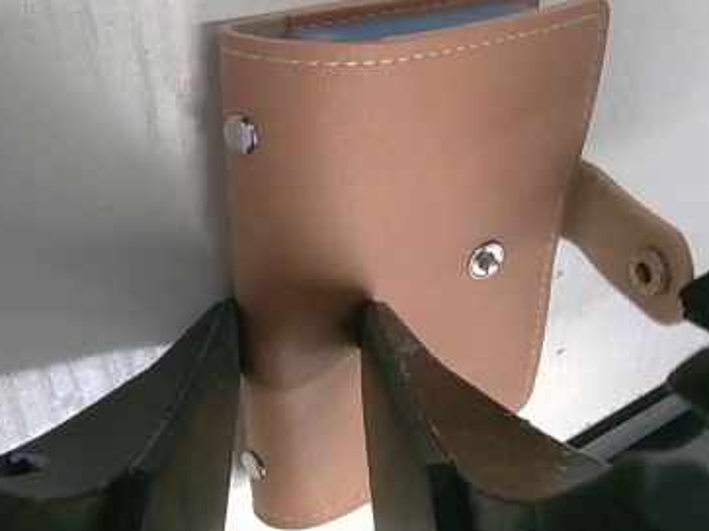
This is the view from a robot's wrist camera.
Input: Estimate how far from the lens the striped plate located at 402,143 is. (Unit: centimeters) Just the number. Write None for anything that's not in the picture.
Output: None
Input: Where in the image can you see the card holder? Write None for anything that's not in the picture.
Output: 418,178
